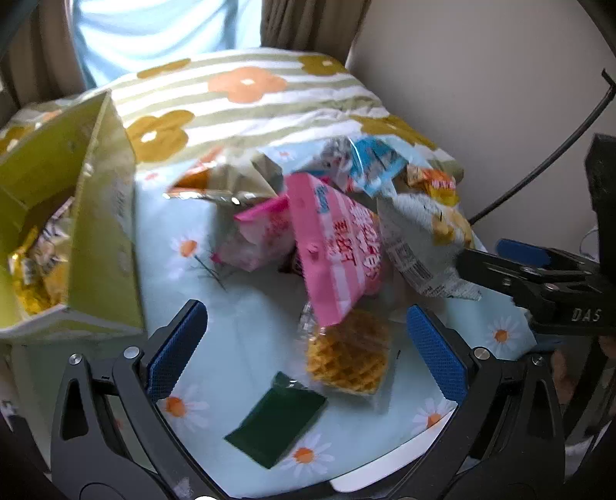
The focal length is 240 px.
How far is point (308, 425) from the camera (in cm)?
16.3
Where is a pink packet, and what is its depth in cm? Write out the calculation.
Location: (337, 231)
Endpoints: (328, 186), (351, 309)
Size in pixels = √((351 − 328)² + (309 − 186)²) = 125 px
Real size ≈ 9.6 cm
Distance from the camera = focal length × real size / size in pixels = 240 × 9.6 / 125 = 18.4 cm
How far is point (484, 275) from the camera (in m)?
0.102
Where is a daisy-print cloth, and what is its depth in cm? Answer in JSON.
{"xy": [246, 344], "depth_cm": 19.5}
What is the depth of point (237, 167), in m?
0.197
